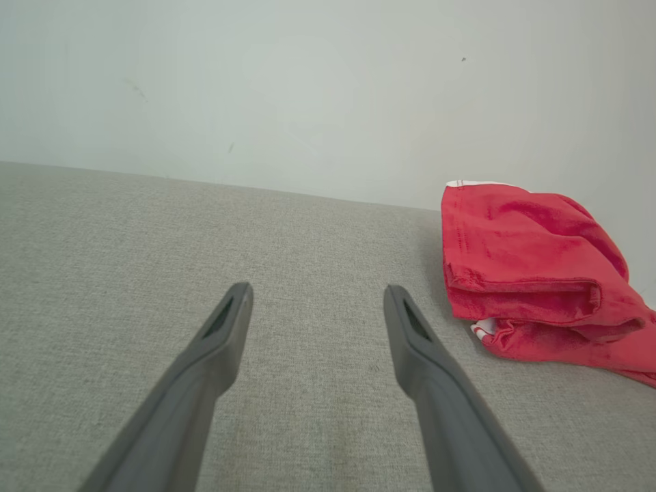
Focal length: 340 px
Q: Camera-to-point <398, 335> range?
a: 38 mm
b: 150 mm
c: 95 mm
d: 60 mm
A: c: 95 mm
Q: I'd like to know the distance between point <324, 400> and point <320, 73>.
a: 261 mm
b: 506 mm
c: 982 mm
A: b: 506 mm
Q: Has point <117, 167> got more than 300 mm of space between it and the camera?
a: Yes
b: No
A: a: Yes
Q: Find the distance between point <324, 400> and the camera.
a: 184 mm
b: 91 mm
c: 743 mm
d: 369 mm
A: a: 184 mm
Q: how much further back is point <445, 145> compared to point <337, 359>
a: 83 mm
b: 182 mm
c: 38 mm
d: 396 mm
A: d: 396 mm
